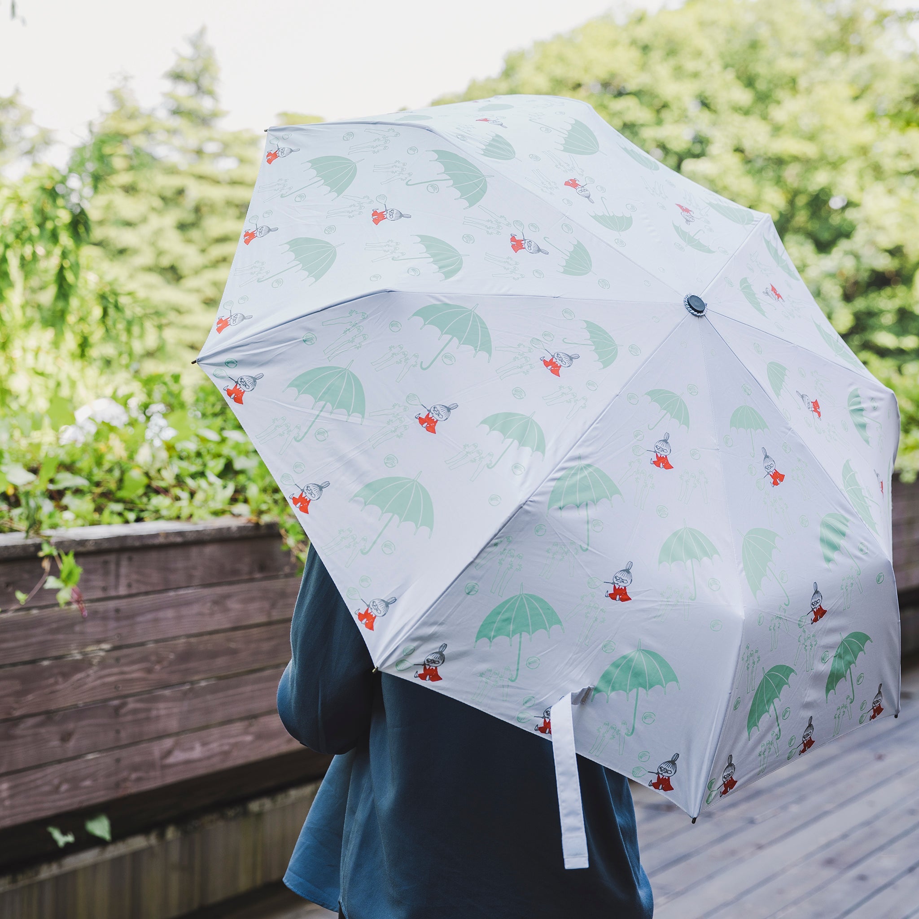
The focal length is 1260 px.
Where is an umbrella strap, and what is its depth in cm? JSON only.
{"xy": [569, 785], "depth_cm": 127.7}
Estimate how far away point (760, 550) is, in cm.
145.4
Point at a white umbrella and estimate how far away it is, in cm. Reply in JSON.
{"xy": [568, 437], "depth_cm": 136.2}
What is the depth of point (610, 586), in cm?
133.9
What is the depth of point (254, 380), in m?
1.365
